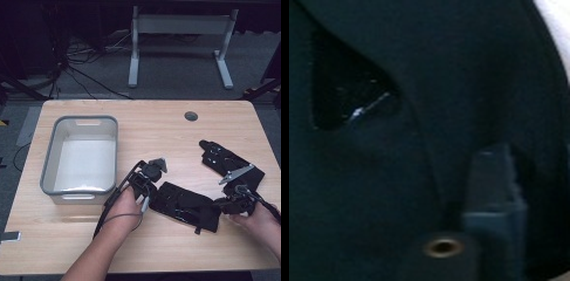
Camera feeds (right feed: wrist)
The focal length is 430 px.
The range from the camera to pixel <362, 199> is 9.2 centimeters.
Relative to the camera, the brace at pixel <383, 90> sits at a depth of 9.4 centimeters.
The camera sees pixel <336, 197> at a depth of 9.3 centimeters.
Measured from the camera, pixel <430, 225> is 8.9 centimeters away.
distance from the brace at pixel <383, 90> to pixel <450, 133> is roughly 1.7 centimeters
